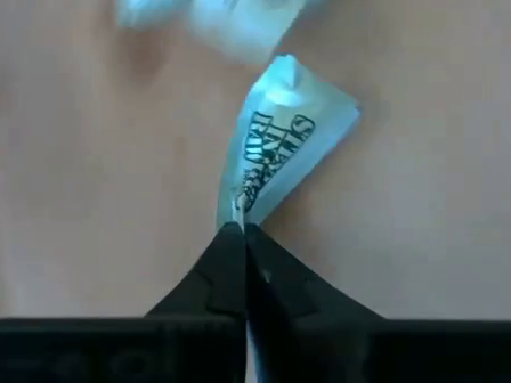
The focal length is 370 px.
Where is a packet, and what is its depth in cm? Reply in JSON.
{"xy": [298, 115], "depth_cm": 10.3}
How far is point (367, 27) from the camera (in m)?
0.111
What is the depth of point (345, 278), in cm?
10.5
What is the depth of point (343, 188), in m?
0.107
